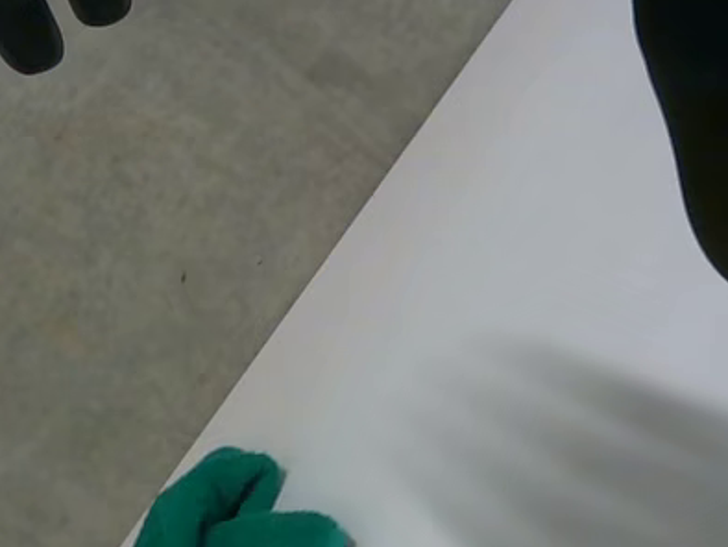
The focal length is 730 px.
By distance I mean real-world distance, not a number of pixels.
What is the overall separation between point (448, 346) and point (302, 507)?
0.420 ft

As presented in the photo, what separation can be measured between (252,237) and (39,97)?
224 millimetres

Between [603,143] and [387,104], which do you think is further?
[387,104]

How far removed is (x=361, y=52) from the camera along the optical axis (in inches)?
27.24

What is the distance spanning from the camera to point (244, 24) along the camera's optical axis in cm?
65.0

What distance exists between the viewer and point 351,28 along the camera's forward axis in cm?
68.5

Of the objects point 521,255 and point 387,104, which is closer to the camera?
point 521,255

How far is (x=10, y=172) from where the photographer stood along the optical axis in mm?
597

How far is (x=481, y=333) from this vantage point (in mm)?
394

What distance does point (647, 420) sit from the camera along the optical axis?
27.4cm

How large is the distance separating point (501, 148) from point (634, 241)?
7.76 inches

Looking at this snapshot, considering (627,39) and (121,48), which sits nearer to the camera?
(627,39)

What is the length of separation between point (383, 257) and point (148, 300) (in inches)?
8.93

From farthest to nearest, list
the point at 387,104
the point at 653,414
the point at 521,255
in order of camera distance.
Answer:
the point at 387,104 > the point at 521,255 > the point at 653,414

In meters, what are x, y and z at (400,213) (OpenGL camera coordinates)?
(0.029, 0.051, -0.609)

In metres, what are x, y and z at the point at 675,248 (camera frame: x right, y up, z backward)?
(0.132, 0.011, -0.317)

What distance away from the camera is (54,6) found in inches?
23.28

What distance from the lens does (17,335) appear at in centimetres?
61.6

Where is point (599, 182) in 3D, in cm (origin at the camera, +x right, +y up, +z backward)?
(12.5, 4.9, -39.2)

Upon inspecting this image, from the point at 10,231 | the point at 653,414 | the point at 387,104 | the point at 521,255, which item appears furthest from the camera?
the point at 387,104

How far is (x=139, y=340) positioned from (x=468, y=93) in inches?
14.75

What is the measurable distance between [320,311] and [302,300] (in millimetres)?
66

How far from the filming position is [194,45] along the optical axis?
2.090 feet
